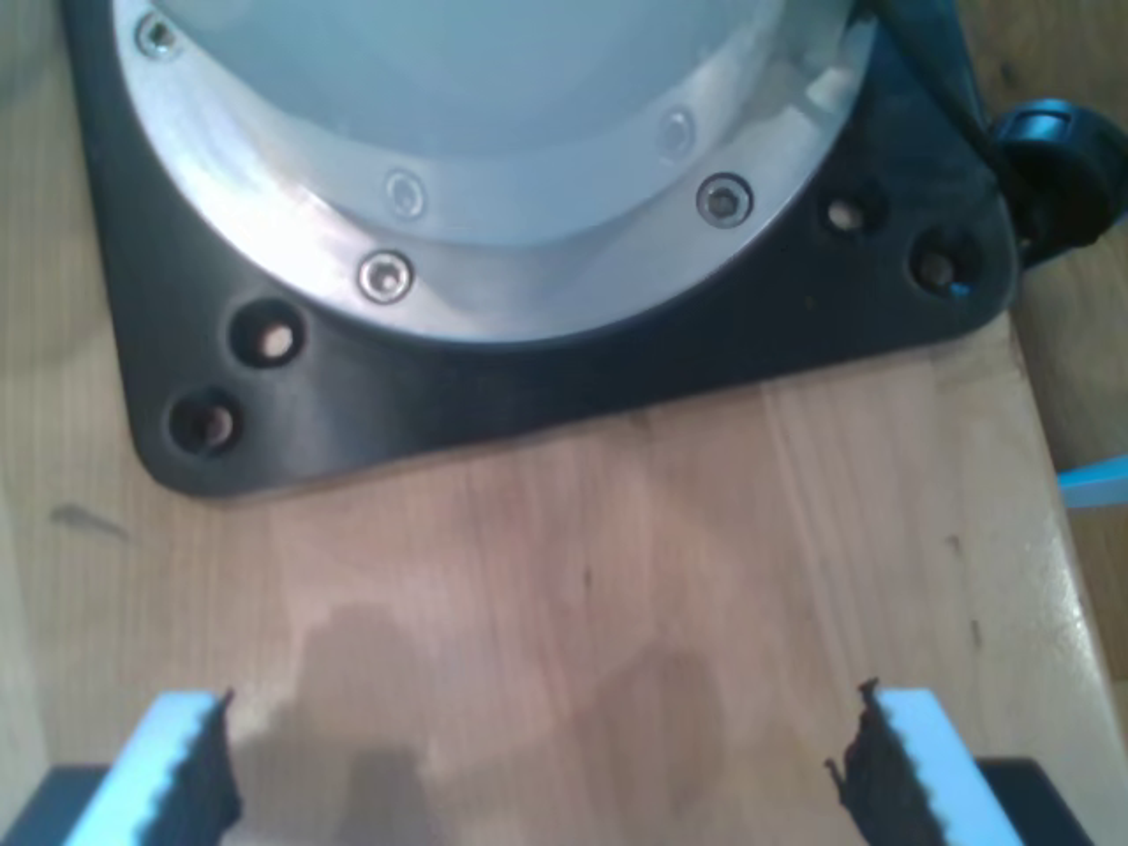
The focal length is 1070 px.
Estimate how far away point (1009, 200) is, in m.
0.169
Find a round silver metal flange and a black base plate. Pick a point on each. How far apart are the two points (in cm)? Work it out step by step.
Round silver metal flange: at (566, 265), depth ≈ 14.8 cm
Black base plate: at (816, 295), depth ≈ 16.8 cm
Gap in the image plane ≈ 3.9 cm
Depth gap = 16.8 - 14.8 = 2.0 cm
Distance = √(gap in the image plane² + depth gap²) = √(3.9² + 2.0²) = 4.4 cm
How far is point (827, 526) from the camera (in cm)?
17.1
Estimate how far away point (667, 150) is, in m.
0.117
